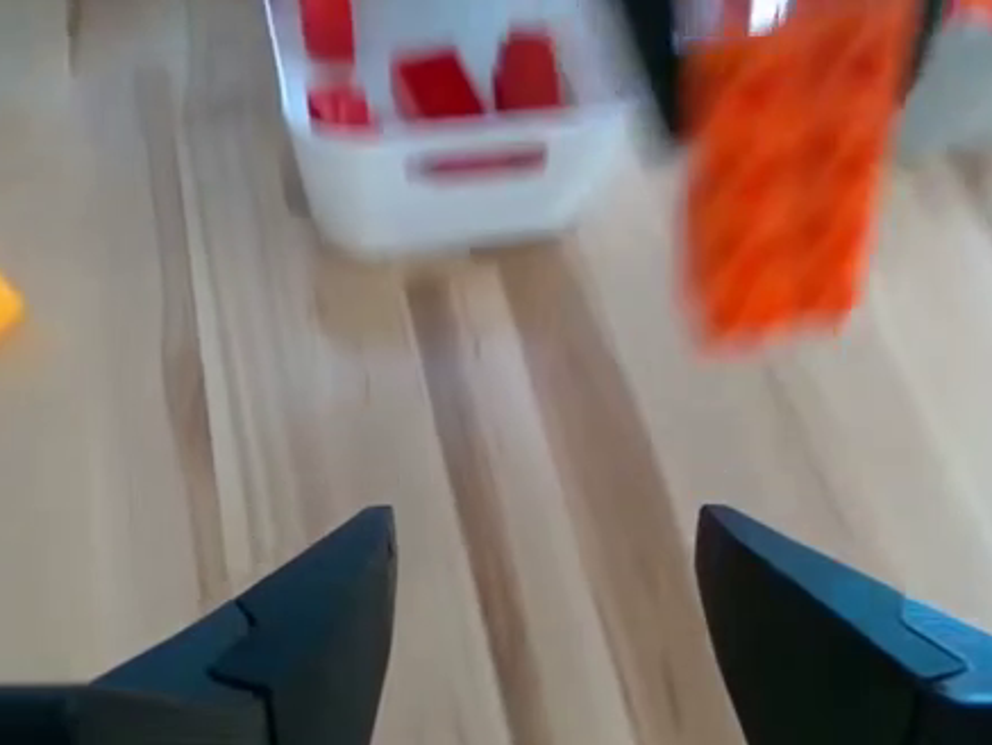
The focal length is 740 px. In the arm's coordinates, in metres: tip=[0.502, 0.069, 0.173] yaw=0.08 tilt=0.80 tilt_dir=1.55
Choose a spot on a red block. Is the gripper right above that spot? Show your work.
Red block: at (436, 94)
Going straight down, the gripper lands at: (461, 665)
Offset right in the picture ≈ -0.019 m
Offset up in the picture ≈ 0.244 m
Picture right, in the arm's axes = (cos(yaw), sin(yaw)) = (cos(0.08), sin(0.08)) = (0.997, 0.080)
Picture up, in the arm's axes = (-sin(yaw), cos(yaw)) = (-0.080, 0.997)
Move = offset right × picture right + offset up × picture up = -0.019 × (0.997, 0.080) + 0.244 × (-0.080, 0.997) = (-0.038, 0.242) m
Goal = tip + move = (0.502, 0.069) + (-0.038, 0.242) = (0.464, 0.311) m
Length of the move = √((-0.038)² + 0.242²) = 0.245 m
Lined up (within 0.02 m)? 0.245 ≥ 0.02, so no
